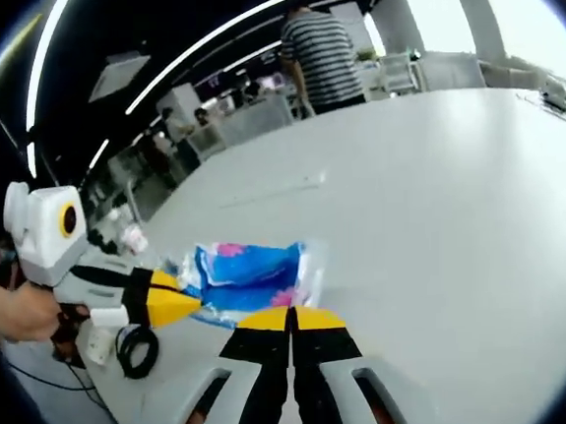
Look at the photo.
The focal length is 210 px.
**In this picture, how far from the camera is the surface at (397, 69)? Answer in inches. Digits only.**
81.7

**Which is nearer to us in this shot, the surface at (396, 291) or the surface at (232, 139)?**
surface at (396, 291)

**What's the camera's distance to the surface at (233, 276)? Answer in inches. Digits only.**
6.7

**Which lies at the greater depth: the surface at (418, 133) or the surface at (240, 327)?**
surface at (418, 133)

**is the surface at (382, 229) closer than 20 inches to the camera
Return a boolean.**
true

